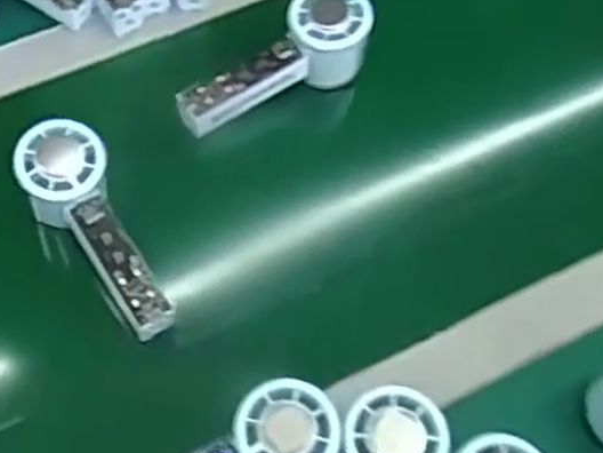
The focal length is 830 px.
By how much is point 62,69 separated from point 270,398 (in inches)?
12.66

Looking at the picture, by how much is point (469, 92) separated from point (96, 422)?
1.183m

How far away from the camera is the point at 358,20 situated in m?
0.600

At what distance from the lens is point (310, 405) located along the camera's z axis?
1.534 ft

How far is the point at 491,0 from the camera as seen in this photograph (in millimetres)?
1809

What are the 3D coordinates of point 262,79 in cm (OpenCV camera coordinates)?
(-2.9, -10.5, 60.0)

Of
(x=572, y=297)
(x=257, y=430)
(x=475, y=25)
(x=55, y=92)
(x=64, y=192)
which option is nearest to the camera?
(x=257, y=430)

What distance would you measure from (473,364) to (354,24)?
0.812 feet

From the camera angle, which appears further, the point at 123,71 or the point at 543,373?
the point at 123,71

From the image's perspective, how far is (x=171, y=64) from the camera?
2.312ft

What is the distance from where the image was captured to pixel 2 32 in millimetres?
630

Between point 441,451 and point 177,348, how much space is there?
0.619 m

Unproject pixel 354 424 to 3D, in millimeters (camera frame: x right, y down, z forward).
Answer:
(29, 111, 468)

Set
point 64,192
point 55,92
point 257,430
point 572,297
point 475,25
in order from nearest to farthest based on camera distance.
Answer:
point 257,430 → point 64,192 → point 572,297 → point 55,92 → point 475,25

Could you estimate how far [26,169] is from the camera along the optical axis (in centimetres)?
51.9

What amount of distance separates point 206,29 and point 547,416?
40.1cm

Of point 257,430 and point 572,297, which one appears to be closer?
point 257,430

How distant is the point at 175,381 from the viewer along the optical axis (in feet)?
3.469

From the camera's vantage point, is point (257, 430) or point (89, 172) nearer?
point (257, 430)

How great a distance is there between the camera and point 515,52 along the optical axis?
1.836m

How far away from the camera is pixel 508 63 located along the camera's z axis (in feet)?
6.040

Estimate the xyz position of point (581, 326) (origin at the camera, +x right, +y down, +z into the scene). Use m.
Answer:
(0.183, 0.066, 0.571)

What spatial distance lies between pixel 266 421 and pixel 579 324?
0.770ft
